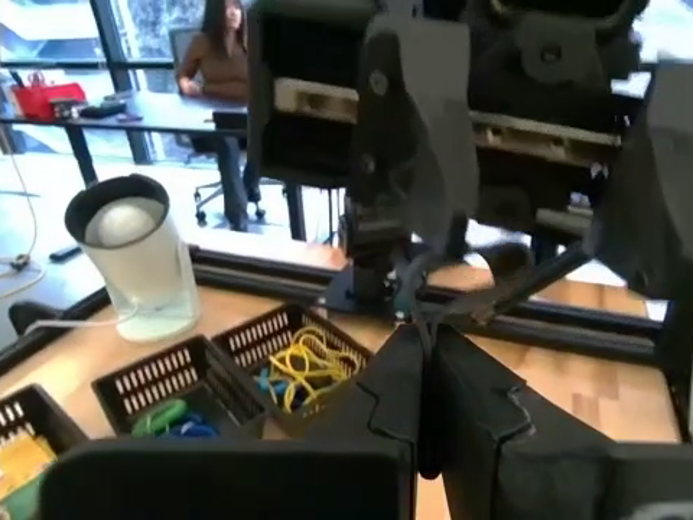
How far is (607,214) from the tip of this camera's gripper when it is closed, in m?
0.069

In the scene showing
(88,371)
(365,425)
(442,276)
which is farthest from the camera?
(442,276)

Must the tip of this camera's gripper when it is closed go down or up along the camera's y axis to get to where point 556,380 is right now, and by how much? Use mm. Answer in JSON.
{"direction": "down", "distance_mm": 112}

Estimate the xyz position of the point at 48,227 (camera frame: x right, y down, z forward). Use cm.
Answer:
(-196.4, -21.4, 320.6)

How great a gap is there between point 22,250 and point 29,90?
1033 millimetres

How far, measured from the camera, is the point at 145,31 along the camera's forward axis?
3.630 metres

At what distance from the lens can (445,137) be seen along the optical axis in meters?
0.105

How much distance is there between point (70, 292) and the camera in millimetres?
2470

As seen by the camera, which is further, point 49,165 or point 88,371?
point 49,165

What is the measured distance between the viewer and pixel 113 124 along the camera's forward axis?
2189 millimetres

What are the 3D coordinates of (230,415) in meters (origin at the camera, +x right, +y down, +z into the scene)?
(-0.117, 0.157, 0.480)

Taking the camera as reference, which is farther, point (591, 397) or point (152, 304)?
point (152, 304)

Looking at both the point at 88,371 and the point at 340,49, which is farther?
the point at 88,371

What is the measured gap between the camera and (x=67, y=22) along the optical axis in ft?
12.345

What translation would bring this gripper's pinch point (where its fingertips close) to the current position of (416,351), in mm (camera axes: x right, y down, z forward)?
(-4, -3, -21)

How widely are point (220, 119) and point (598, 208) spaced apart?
2062mm

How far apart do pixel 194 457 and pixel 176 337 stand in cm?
61.6

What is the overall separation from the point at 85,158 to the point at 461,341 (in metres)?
3.248

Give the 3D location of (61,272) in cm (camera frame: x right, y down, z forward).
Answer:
(-156.2, 6.8, 266.2)

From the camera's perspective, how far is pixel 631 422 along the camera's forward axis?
43.7 centimetres

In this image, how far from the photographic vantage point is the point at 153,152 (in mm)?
3879

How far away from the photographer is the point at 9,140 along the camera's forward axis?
4196 millimetres

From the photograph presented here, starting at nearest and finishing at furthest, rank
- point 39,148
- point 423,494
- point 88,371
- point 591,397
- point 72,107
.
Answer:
point 423,494 → point 591,397 → point 88,371 → point 72,107 → point 39,148

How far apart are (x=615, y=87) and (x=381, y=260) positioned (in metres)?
0.453

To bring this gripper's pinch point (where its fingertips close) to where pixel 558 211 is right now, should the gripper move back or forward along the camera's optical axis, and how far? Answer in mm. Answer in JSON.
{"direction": "forward", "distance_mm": 50}

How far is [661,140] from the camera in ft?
0.356

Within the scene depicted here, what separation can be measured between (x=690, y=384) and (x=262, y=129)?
0.483 meters
